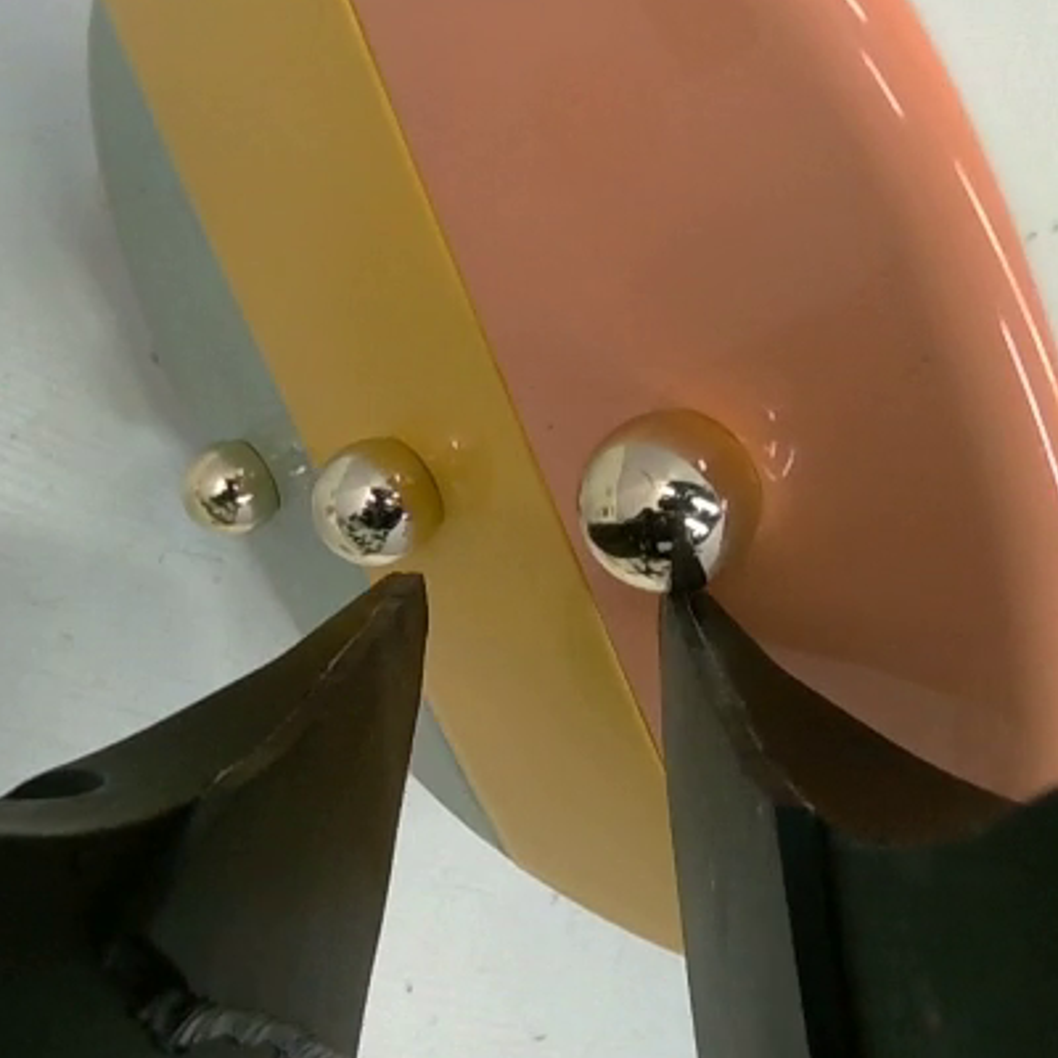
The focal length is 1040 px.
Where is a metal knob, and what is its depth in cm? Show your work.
Location: (667, 501)
Endpoints: (603, 566), (732, 436)
Apparent size = sqrt((732 - 603)^2 + (566 - 436)^2) = 183 px
Real size ≈ 2.2 cm
Depth = focal length * real size / apparent size = 1040 * 2.2 / 183 = 12.5 cm
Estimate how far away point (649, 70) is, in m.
0.10
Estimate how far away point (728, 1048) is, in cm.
8.7
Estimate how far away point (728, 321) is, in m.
0.11
